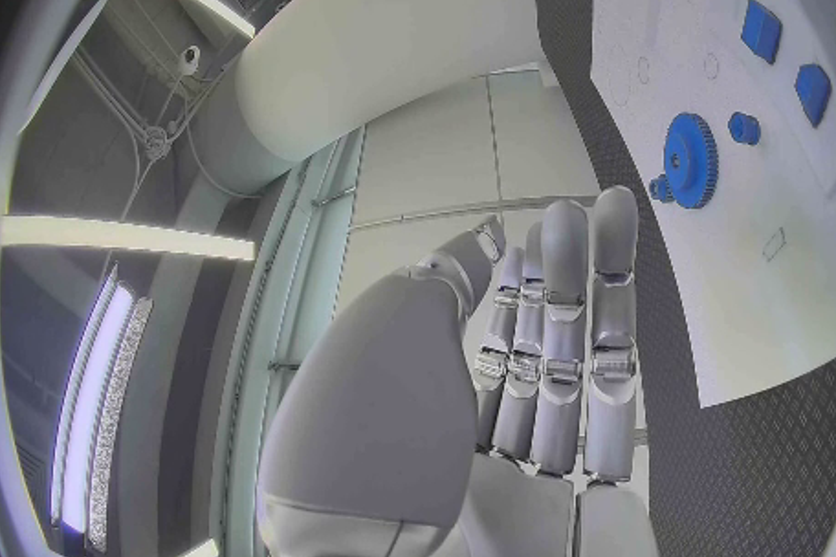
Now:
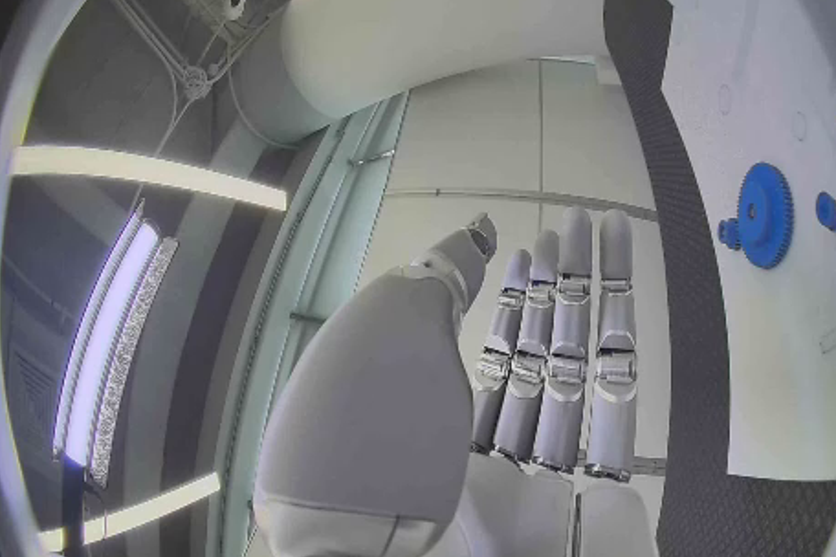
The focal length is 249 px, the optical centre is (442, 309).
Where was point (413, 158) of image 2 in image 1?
[375, 190]
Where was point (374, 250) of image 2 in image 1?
[346, 285]
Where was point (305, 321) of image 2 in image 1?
[284, 368]
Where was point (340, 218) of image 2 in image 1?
[309, 261]
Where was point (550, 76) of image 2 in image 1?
[498, 89]
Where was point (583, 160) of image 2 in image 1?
[538, 162]
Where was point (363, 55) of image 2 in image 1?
[318, 96]
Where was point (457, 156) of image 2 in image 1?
[417, 181]
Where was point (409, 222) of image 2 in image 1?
[377, 253]
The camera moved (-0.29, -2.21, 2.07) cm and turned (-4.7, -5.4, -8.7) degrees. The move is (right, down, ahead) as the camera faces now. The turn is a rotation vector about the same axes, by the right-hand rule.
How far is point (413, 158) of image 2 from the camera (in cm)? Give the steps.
Same point in image 1: (375, 190)
Lens distortion: too large to triangulate
Depth ~ 148.9 cm
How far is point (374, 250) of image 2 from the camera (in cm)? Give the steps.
Same point in image 1: (346, 285)
Lens distortion: too large to triangulate
Depth ~ 144.4 cm
